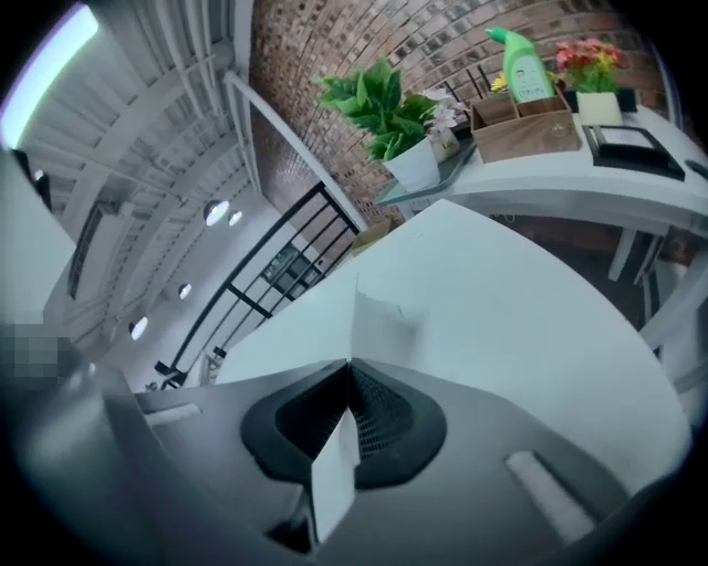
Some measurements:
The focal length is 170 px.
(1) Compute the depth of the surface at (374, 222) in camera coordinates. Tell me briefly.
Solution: Estimated at 5.8 ft.
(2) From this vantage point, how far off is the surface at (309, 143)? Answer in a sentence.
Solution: I'd say 4.4 ft.
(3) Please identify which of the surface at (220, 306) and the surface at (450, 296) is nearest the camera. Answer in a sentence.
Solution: The surface at (450, 296) is in front.
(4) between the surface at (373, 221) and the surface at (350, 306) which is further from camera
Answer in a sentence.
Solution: The more distant is the surface at (373, 221).
